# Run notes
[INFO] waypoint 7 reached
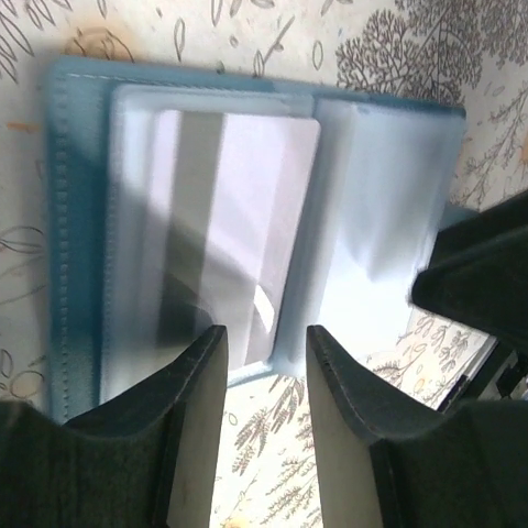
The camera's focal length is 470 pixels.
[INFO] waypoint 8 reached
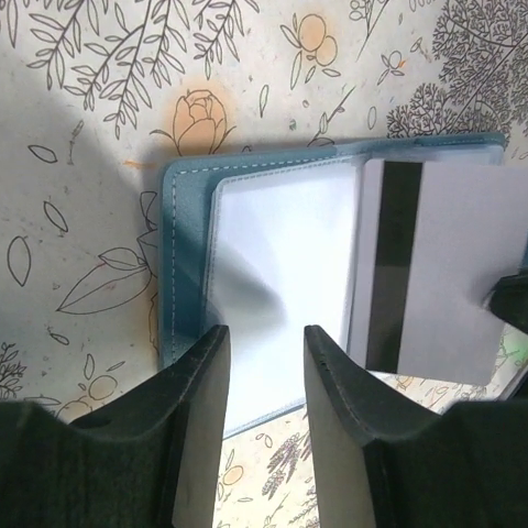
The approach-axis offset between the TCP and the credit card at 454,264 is three centimetres.
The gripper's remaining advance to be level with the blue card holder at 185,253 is one centimetre.
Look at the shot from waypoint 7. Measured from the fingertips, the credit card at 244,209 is four centimetres away.
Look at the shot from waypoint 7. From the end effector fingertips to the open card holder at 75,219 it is seven centimetres.
